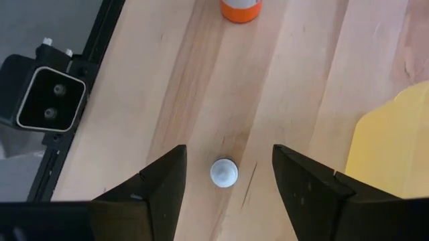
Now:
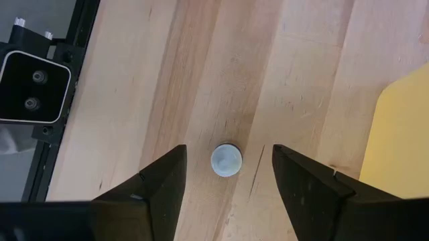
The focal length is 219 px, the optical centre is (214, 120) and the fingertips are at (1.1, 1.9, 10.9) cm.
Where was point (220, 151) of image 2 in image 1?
[219, 164]
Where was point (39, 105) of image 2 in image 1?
[55, 114]
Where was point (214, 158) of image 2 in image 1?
[213, 171]
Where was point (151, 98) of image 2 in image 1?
[157, 114]
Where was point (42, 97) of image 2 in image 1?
[59, 107]
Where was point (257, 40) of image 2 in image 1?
[254, 68]
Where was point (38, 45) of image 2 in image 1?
[60, 62]
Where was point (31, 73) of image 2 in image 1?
[53, 86]
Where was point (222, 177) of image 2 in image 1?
[219, 187]
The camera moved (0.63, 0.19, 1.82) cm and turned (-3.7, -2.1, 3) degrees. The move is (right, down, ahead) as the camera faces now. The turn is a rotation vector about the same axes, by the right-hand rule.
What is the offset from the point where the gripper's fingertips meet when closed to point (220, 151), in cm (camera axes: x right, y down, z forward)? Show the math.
In image 1: (219, 164)
Lens distortion: small
Corrected for the turn = (219, 164) rotated by (3.7, 2.1, -3) degrees = (229, 149)
Shift in x = 229 - 220 = 9 px, too small to triangulate
Depth ≈ 12.3 cm
Right of the camera = (x - centre x) · depth / focal length = (220 - 214) · 12.3 / 219 = 0.3 cm
Down from the camera = (y - centre y) · depth / focal length = (151 - 120) · 12.3 / 219 = 1.7 cm
From the fingertips = (right, down, depth) - fingertips = (0.3, 1.7, 12.3) - (1.1, 1.9, 10.9) = (-0.8, -0.2, 1.4) cm
Between the fingers? maybe
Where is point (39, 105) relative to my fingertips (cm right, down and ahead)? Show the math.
In image 1: (55, 114)
Lens distortion: small
Corrected for the turn = (55, 114) rotated by (3.7, 2.1, -3) degrees = (66, 108)
Shift in x = 66 - 39 = 27 px
Pixels from centre = 66 - 214 = -148 px
Depth = (focal length · move right - pixels from centre · move ahead) / shift = (219 · 0.63 - (-148) · 1.82) / 27 = (137.97 - (-269.36)) / 27 = 407.33 / 27 = 15.1 cm
Right of the camera = (x - centre x) · depth / focal length = (39 - 214) · 15.1 / 219 = -12.1 cm
Down from the camera = (y - centre y) · depth / focal length = (105 - 120) · 15.1 / 219 = -1.0 cm
From the fingertips = (right, down, depth) - fingertips = (-12.1, -1.0, 15.1) - (1.1, 1.9, 10.9) = (-13.2, -2.9, 4.2) cm
Between the fingers? no
